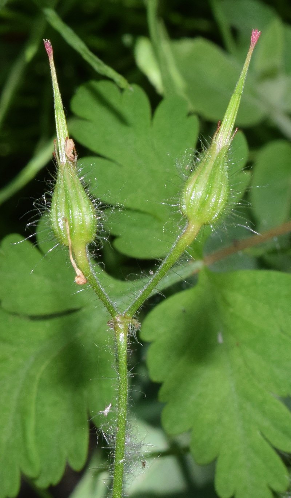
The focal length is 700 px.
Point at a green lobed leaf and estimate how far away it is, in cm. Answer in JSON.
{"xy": [135, 162], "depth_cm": 9.5}
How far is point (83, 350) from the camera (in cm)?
9.4
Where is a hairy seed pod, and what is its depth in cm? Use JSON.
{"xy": [214, 164], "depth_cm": 7.0}
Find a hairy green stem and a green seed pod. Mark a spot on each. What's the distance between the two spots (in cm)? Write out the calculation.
Hairy green stem: at (164, 266), depth ≈ 7.0 cm
Green seed pod: at (69, 183), depth ≈ 6.9 cm
Gap in the image plane ≈ 1.3 cm
Depth gap = 7.0 - 6.9 = 0.1 cm
Distance = √(gap in the image plane² + depth gap²) = √(1.3² + 0.1²) = 1.3 cm
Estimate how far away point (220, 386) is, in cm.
9.2
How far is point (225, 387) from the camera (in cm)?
9.2
